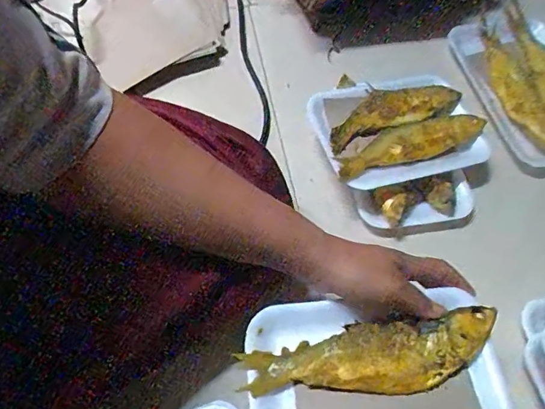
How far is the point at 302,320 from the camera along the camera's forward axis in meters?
0.352

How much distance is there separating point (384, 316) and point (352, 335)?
2.9 centimetres

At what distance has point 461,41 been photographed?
0.652 m

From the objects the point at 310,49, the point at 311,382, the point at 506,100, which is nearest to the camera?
the point at 311,382

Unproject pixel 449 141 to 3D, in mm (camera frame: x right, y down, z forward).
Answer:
(196, -70, 505)

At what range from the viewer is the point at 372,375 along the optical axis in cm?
33.4

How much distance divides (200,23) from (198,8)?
0.028m

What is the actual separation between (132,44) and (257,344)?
49.3cm

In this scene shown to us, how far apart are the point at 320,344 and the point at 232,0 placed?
50.0 centimetres

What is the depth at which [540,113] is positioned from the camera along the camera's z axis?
53.8 cm

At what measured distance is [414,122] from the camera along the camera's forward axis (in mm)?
500

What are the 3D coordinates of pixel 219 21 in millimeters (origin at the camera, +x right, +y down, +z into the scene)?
(-71, -244, 608)

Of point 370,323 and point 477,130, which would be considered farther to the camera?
point 477,130

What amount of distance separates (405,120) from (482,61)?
239 millimetres

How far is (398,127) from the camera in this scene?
49.7 centimetres

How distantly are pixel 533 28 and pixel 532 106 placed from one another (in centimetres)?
14.9

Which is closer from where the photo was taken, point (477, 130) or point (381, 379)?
point (381, 379)

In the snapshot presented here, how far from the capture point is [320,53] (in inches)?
26.23

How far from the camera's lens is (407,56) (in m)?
0.671

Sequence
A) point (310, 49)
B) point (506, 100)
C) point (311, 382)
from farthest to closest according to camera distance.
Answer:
1. point (310, 49)
2. point (506, 100)
3. point (311, 382)

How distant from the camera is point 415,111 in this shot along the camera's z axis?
0.508m

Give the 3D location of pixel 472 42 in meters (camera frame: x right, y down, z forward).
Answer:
(0.286, -0.232, 0.651)
